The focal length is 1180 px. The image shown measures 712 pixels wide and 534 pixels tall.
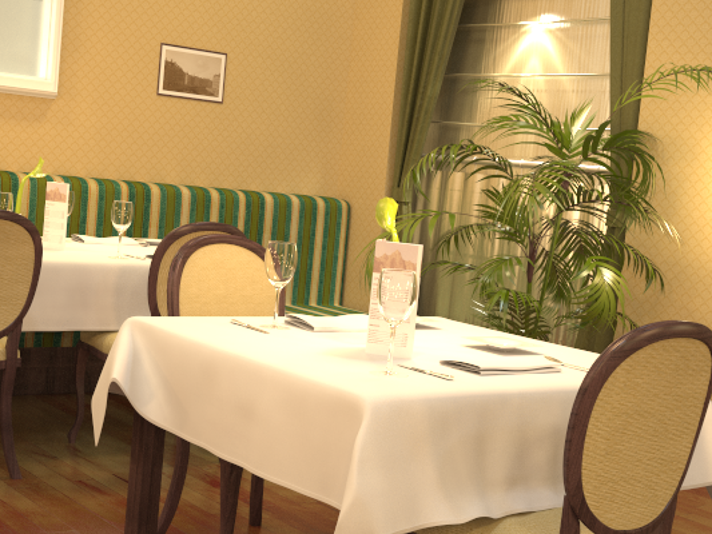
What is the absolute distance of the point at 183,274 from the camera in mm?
3636

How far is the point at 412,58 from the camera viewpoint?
23.1 ft

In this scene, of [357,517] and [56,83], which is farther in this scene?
[56,83]

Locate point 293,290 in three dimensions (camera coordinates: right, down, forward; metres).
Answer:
(-0.38, 0.14, 7.25)

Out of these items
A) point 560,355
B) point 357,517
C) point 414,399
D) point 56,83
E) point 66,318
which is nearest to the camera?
point 357,517

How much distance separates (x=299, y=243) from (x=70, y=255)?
8.77 ft

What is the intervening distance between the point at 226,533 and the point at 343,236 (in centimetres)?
426

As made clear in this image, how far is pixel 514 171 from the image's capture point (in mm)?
6684

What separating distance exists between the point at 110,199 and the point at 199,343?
3.78 metres

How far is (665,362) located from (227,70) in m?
5.00

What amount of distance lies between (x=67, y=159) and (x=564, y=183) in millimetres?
2762

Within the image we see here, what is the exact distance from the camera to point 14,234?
4.04 metres

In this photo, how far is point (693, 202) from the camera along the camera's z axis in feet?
17.9

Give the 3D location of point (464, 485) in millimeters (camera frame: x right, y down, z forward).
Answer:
(225, 453, 2454)

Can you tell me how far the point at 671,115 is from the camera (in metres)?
5.57

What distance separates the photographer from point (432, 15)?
6986 mm

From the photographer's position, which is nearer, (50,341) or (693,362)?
(693,362)

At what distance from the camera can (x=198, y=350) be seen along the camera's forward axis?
110 inches

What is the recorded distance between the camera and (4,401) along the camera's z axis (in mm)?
4171

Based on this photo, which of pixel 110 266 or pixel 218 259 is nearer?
pixel 218 259

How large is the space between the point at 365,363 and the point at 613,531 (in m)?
0.66

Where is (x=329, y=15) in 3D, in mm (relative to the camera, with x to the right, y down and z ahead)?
(-166, -1569, 7393)

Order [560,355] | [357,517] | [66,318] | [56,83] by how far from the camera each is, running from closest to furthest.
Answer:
1. [357,517]
2. [560,355]
3. [66,318]
4. [56,83]
